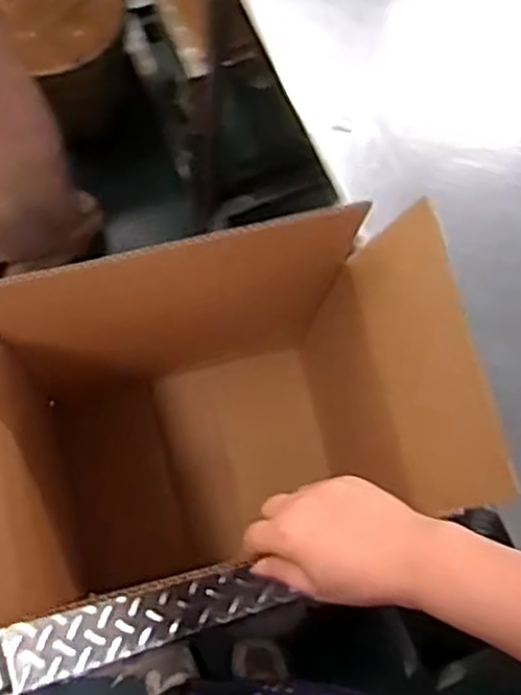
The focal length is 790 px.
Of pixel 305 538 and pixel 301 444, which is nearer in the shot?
pixel 305 538

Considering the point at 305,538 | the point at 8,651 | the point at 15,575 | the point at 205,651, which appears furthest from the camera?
the point at 205,651

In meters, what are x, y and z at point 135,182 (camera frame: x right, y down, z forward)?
(-0.304, -0.395, 1.910)

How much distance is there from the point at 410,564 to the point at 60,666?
0.681 m

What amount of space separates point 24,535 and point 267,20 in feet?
2.052

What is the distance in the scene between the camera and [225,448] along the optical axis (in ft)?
3.546

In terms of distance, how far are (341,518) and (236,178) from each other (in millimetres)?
1367

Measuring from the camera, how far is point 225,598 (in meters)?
1.023

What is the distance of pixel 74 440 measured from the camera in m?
1.042

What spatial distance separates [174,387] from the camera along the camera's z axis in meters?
1.098

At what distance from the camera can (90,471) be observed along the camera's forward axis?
3.398 ft

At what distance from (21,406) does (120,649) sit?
34.6 centimetres

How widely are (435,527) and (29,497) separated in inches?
14.84

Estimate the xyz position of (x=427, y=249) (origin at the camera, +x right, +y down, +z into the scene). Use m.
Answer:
(0.138, -0.080, 0.675)

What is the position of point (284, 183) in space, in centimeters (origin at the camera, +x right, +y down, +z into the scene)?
(4.9, -35.0, 173.4)

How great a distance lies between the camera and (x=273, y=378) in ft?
3.658

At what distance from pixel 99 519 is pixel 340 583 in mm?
581

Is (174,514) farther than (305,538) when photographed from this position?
Yes

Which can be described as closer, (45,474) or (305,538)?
(305,538)

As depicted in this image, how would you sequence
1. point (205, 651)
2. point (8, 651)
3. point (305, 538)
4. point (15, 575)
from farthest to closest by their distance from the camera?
point (205, 651) > point (8, 651) > point (15, 575) > point (305, 538)

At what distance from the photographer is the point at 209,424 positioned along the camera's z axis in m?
1.091

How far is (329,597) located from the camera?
1.693ft

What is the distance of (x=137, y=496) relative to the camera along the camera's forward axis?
1.041 meters
